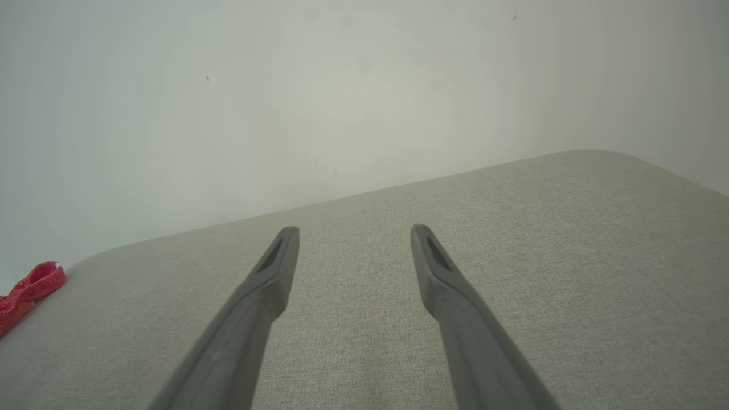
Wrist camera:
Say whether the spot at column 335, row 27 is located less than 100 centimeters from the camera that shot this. yes
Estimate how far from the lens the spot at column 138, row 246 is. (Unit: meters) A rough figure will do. That's 0.53 meters.
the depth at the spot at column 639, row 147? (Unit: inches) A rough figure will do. That's 22 inches.
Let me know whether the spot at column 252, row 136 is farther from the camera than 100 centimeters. no
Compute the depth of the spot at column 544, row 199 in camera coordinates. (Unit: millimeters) The spot at column 544, row 199 sits about 326 millimeters away.
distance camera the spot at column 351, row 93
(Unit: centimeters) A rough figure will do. The depth is 55 centimeters.
